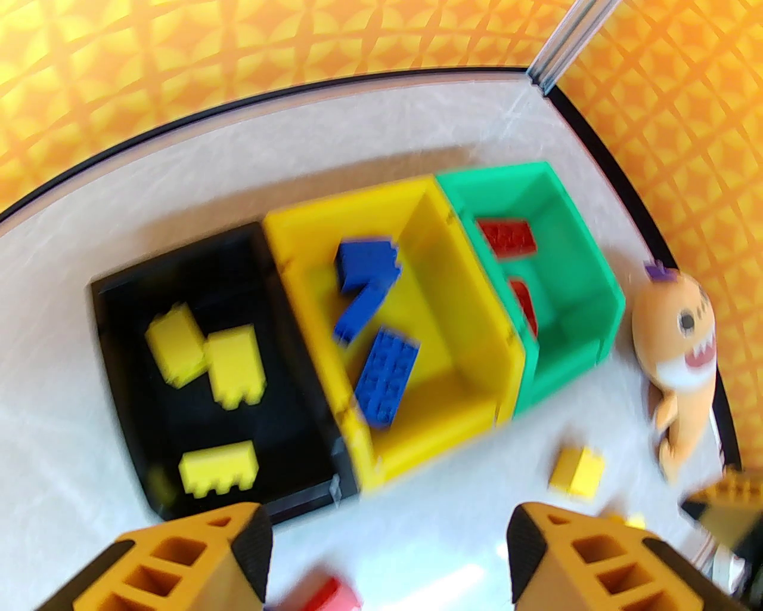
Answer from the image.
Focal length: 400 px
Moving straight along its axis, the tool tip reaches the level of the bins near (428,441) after 4.8 inches.
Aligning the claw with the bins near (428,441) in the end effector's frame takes 1.6 inches to the right and 3.8 inches down.
